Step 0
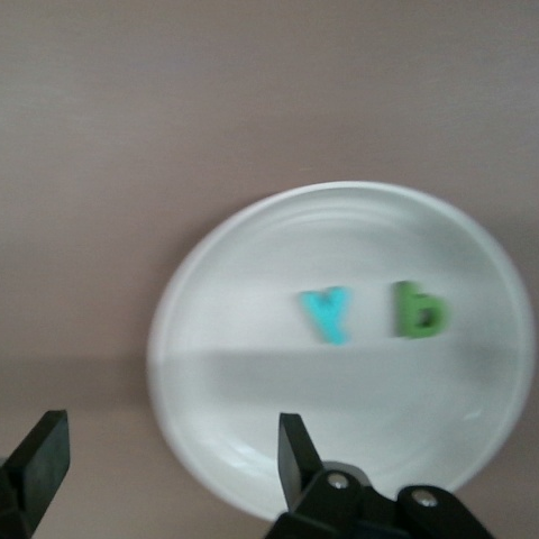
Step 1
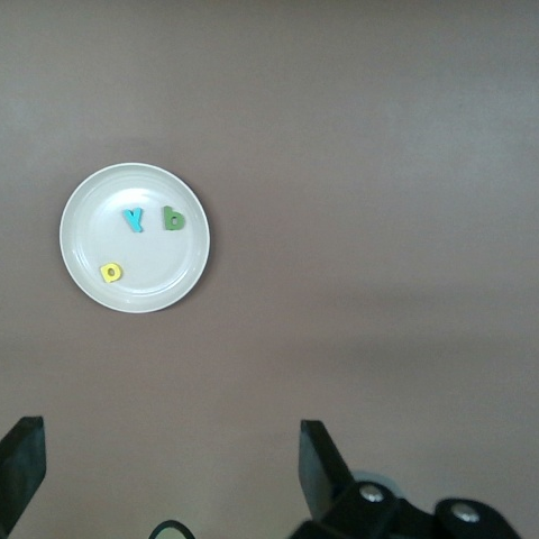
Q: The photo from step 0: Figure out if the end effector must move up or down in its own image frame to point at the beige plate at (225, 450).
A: Down
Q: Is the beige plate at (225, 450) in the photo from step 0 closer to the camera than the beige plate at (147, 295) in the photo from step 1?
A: Yep
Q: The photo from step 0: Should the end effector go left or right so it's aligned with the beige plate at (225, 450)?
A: Right
